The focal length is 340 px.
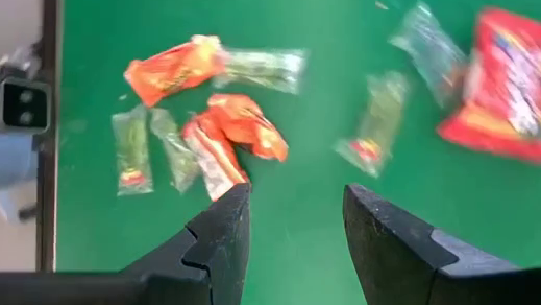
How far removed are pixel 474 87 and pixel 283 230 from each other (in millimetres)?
173

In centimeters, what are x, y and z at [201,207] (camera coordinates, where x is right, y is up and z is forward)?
(-5.8, -4.6, 28.7)

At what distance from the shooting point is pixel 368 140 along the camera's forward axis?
0.255 meters

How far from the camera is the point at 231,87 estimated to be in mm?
280

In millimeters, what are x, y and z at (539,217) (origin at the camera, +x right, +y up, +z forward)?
(187, -45, 233)

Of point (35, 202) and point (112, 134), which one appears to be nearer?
point (112, 134)

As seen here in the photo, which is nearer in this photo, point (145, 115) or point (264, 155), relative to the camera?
point (264, 155)

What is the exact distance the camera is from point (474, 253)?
0.065 m

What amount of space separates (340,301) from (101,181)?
23.0 cm

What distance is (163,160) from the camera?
0.959ft

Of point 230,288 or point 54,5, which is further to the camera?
point 54,5

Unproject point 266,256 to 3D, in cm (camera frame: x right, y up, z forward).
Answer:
(-0.3, -8.3, 27.5)

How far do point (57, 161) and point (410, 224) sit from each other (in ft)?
1.107

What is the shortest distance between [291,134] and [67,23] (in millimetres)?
243

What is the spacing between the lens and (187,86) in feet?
0.928

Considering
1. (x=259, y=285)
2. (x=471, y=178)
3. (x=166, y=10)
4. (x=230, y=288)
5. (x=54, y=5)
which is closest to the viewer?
(x=230, y=288)

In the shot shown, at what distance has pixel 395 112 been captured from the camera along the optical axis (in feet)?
0.822

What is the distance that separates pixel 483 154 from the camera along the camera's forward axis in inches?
9.49

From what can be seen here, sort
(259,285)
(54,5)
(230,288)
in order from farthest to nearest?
(54,5) → (259,285) → (230,288)

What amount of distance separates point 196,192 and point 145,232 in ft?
0.199

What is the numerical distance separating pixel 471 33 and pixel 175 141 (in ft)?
0.798

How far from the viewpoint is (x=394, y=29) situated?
254 millimetres

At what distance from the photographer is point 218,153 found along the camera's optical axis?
10.56 inches
